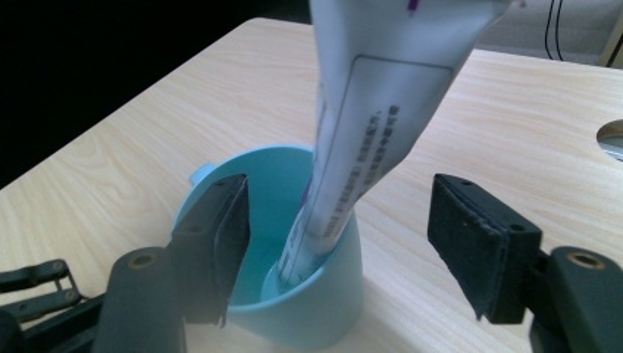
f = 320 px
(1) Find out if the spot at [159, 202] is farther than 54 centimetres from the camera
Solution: No.
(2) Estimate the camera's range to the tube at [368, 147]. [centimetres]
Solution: Around 7.4 centimetres.
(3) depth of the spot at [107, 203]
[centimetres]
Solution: Around 33.8 centimetres.
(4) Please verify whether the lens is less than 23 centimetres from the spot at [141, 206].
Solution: No.
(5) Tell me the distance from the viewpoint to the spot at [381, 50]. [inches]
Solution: Around 2.4 inches.
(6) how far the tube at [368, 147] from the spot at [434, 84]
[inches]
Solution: Around 0.8 inches.
